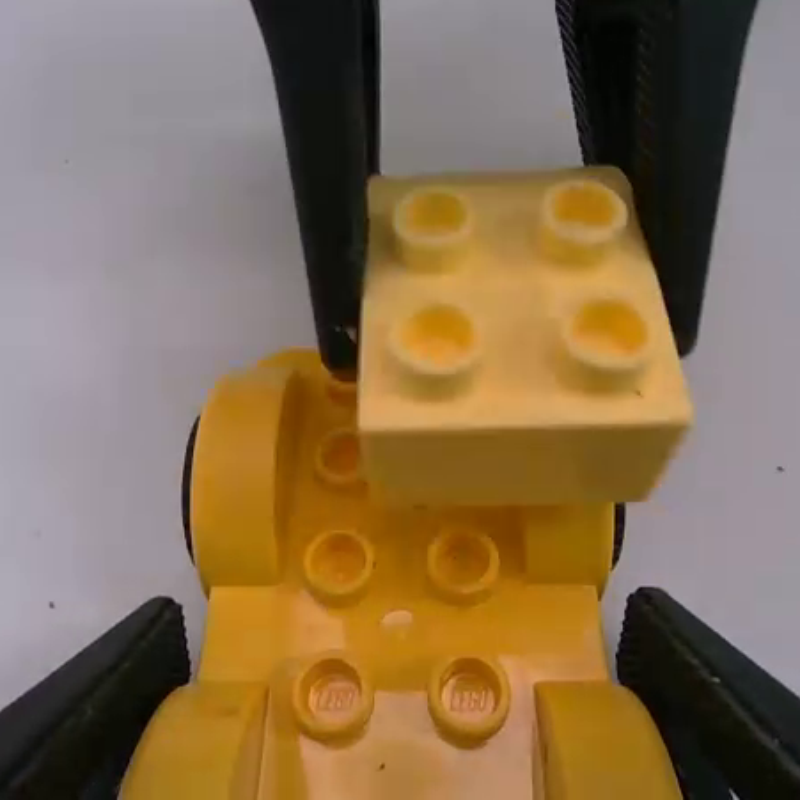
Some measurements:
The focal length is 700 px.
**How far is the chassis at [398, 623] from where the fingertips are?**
That's about 7 mm.

